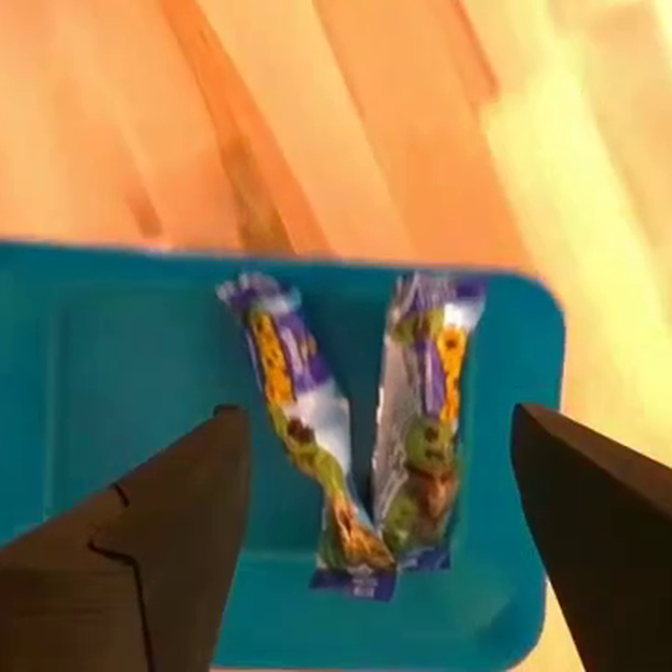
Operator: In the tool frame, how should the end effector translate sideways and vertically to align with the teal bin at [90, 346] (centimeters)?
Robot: 10.8 cm left, then 3.3 cm down.
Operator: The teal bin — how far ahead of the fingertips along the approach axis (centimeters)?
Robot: 12.6 cm.
